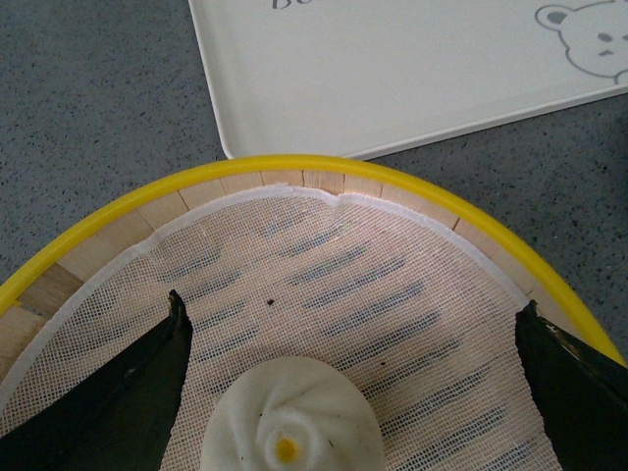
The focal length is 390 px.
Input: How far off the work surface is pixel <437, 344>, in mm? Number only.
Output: 25
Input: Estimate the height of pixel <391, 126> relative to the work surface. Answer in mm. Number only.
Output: 0
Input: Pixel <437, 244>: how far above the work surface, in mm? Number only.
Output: 39
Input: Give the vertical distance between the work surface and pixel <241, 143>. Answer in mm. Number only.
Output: 0
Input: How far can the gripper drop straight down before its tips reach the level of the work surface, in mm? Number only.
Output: 81
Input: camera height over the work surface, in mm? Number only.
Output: 180
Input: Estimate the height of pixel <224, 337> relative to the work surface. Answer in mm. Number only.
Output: 25
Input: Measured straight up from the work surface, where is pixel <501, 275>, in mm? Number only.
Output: 44
